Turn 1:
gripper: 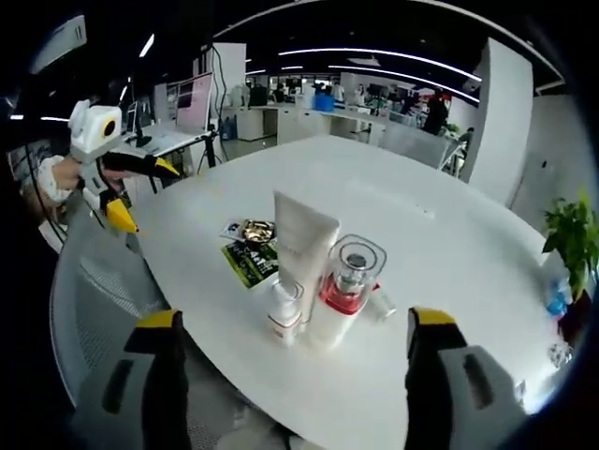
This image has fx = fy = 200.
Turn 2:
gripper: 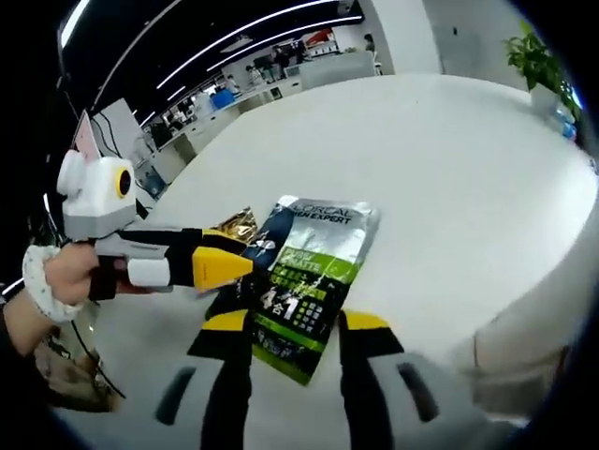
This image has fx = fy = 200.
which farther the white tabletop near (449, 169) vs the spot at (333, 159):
the spot at (333, 159)
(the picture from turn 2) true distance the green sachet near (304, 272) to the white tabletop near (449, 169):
19.5 centimetres
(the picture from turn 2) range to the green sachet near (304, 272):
15.2 centimetres
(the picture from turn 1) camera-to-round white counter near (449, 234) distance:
40.3 centimetres
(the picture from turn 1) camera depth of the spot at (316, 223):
13.6 centimetres
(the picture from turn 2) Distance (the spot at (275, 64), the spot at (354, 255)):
474.6 centimetres
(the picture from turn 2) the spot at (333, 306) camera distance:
12.5 centimetres
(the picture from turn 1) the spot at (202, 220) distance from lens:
42.5 centimetres
